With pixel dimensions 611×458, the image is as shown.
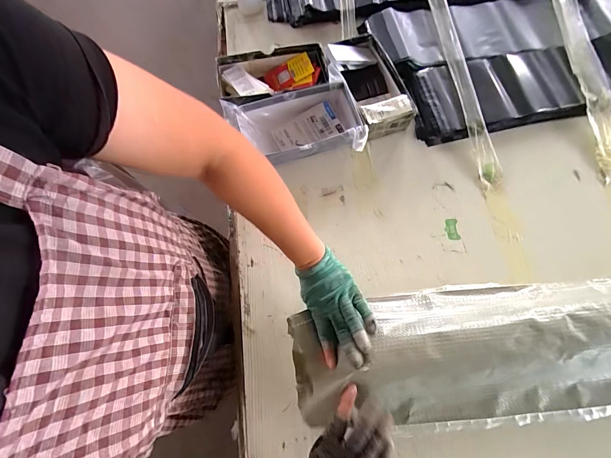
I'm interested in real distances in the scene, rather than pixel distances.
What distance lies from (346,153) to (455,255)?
0.894ft

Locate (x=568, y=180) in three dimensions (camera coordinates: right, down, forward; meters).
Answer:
(0.485, -0.090, 0.579)

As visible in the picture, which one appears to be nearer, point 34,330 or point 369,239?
point 34,330

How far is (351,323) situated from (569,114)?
1.922ft

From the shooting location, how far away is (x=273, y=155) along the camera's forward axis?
0.557m

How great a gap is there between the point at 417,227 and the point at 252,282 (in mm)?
309

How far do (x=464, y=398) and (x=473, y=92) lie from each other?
0.540 metres

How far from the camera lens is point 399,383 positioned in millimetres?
421

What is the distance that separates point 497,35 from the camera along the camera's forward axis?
0.642 metres

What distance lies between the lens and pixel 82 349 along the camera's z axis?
0.219 meters

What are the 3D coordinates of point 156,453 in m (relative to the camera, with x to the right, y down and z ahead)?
(-0.578, 0.871, 1.215)

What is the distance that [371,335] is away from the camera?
437 mm

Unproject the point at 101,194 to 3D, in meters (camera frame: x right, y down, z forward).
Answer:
(-0.153, -0.026, 0.235)

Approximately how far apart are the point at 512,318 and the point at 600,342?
0.353ft

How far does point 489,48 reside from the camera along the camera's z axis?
0.630 meters

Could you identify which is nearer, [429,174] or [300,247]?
[300,247]

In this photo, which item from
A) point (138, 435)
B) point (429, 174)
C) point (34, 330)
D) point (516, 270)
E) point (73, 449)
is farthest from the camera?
point (429, 174)

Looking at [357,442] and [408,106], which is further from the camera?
[408,106]

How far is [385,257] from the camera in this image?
545mm

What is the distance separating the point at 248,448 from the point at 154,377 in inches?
10.54

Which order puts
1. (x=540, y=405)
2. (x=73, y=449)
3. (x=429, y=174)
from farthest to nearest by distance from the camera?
1. (x=429, y=174)
2. (x=540, y=405)
3. (x=73, y=449)

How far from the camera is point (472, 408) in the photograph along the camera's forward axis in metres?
0.425

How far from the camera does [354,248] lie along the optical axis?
0.554 m
